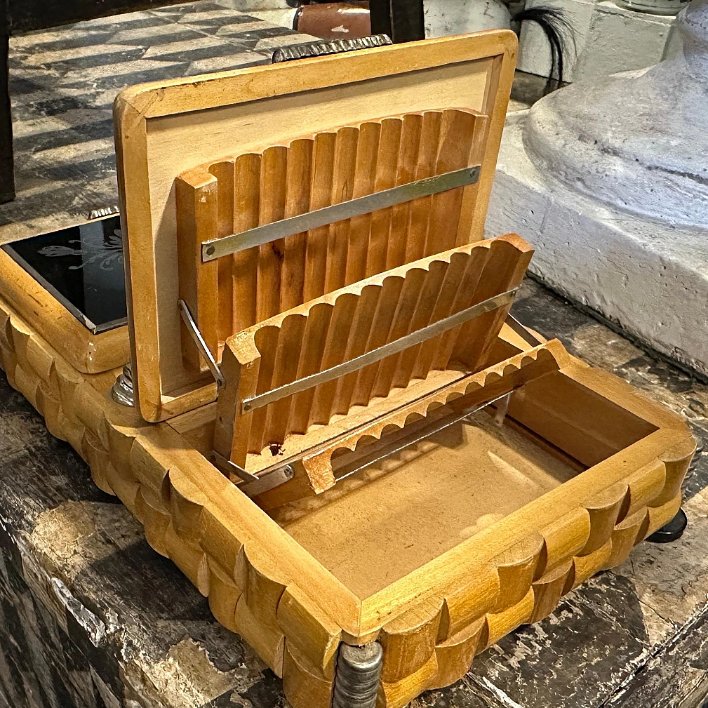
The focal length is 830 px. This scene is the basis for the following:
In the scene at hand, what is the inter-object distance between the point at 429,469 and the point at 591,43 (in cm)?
231

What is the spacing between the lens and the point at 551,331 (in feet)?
4.25

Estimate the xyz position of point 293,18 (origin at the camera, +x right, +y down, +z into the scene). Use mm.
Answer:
(-232, -1286, 3207)

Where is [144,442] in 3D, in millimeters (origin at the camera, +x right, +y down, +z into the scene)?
(-189, 80, 743)

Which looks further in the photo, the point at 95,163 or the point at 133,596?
the point at 95,163

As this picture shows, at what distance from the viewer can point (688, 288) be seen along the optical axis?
46.5 inches

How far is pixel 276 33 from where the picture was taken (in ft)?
8.33

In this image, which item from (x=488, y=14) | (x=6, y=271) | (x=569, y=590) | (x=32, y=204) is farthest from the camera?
(x=488, y=14)

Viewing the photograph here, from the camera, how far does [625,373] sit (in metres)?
1.22

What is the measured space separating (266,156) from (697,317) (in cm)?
77

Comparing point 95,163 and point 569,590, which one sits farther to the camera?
point 95,163

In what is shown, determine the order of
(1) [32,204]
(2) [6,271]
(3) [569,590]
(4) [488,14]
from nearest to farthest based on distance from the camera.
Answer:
(3) [569,590] → (2) [6,271] → (1) [32,204] → (4) [488,14]

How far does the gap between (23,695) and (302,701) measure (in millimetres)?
678

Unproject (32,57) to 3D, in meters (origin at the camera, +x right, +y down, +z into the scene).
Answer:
(-0.87, -0.80, 2.23)

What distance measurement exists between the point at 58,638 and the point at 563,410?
591 mm

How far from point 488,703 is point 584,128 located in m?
0.96

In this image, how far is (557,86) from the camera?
9.67 ft

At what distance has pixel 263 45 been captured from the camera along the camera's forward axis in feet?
7.87

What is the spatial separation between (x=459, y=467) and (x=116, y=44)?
1.92 m

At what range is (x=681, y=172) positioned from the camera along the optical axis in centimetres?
126

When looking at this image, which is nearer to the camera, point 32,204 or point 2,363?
point 2,363

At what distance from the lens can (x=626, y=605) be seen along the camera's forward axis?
0.82 meters

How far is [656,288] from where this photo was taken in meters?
1.23
